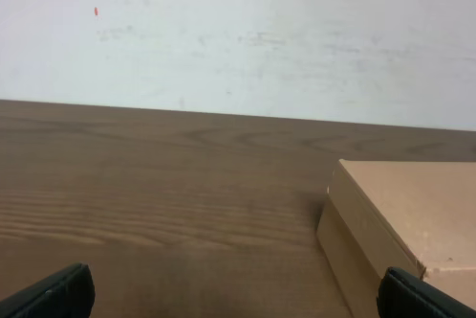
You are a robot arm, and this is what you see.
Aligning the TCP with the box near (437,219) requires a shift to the right.
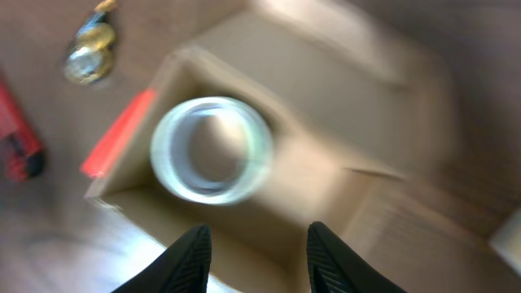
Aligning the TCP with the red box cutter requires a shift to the left.
